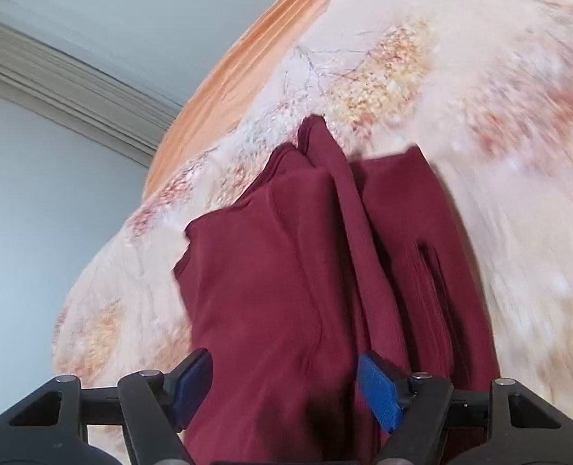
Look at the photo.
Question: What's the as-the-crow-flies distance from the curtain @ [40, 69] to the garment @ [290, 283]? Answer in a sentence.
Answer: The vector from the curtain @ [40, 69] to the garment @ [290, 283] has a length of 2.60 m.

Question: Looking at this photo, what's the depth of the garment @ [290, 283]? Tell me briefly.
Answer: The camera depth at the garment @ [290, 283] is 0.23 m.

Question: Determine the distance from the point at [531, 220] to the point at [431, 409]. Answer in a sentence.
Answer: Measured point to point, the point at [531, 220] and the point at [431, 409] are 0.13 m apart.

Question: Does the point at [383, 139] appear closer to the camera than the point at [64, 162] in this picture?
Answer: yes

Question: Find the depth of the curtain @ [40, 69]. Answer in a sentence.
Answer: Relative to the camera, the curtain @ [40, 69] sits at a depth of 1.93 m.

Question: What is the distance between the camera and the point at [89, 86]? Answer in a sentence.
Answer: The distance from the camera to the point at [89, 86] is 2.10 m.

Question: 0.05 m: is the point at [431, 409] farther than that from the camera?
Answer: yes

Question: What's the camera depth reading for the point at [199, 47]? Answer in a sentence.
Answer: Along the camera's viewing axis, the point at [199, 47] is 2.15 m out.

